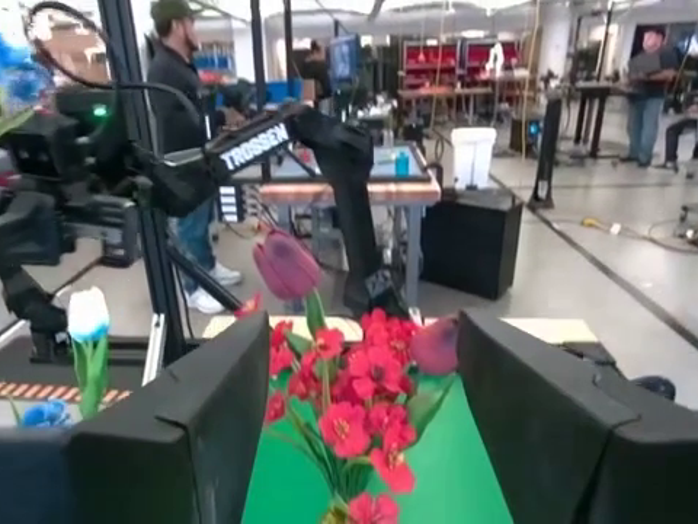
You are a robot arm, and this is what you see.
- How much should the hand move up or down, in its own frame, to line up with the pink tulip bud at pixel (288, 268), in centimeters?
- It's 4.7 cm down.
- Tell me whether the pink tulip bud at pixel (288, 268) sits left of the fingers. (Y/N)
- Y.
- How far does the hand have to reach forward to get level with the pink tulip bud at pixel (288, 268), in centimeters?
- Roughly 16.0 cm ahead of the tips.
